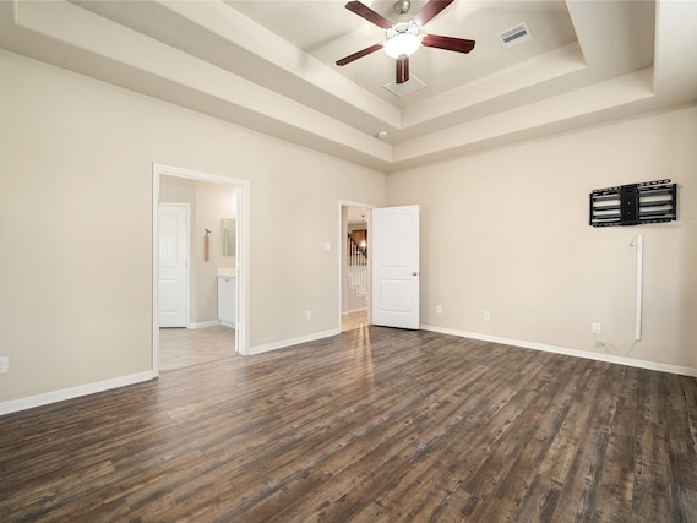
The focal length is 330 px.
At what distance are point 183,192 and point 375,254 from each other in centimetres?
359

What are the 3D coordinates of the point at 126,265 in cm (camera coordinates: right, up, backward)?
(-213, -3, -310)

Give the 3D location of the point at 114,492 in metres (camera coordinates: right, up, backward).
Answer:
(-1.22, -1.20, -1.67)

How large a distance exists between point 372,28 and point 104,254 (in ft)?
10.6

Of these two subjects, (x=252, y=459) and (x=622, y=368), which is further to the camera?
(x=622, y=368)

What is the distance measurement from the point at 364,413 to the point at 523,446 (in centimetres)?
108

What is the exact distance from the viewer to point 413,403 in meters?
2.80

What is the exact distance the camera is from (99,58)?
257cm

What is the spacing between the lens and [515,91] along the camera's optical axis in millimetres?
3804

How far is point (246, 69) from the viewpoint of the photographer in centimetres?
322

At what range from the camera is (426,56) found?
353 cm

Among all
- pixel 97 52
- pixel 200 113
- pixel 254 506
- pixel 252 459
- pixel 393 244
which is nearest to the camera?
pixel 254 506

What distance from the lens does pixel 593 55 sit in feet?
10.5

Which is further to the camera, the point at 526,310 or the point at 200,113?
the point at 526,310

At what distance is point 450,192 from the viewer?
539 cm

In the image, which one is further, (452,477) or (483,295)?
(483,295)

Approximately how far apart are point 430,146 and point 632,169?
2.38 m

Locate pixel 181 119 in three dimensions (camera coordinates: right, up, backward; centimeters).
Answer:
(-178, 151, -347)

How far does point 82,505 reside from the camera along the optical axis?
5.20ft

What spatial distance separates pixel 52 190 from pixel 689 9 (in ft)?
15.8

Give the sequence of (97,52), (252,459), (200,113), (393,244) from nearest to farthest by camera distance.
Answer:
(252,459), (97,52), (200,113), (393,244)

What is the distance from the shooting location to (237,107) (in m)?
3.45

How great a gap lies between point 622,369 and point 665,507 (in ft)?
8.31
